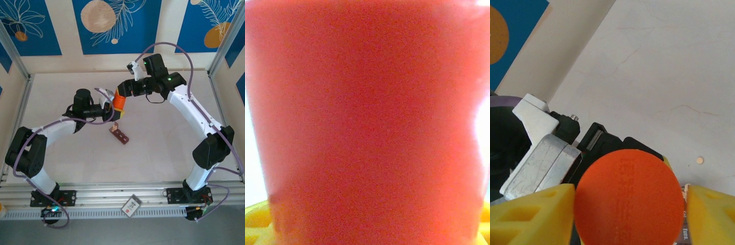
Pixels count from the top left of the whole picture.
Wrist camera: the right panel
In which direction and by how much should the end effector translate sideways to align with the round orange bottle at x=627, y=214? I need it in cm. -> left 0.2
